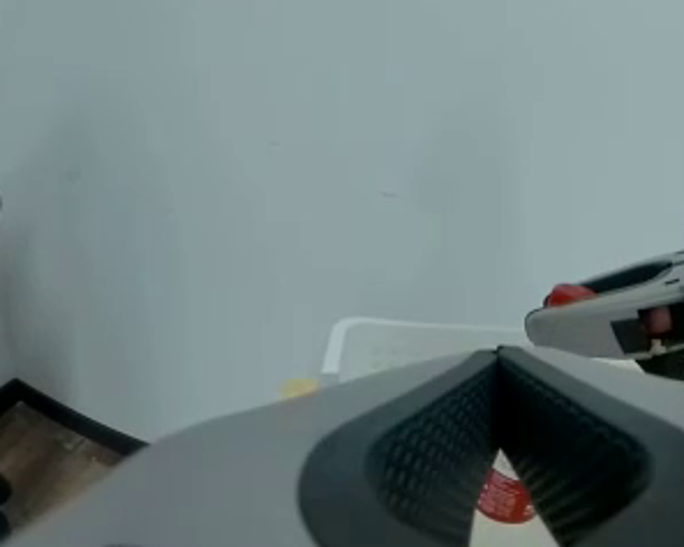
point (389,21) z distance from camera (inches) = 25.7
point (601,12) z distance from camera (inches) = 20.9
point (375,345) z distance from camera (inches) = 13.6
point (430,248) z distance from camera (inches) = 31.6
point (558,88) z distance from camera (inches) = 24.6
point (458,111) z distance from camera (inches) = 27.2
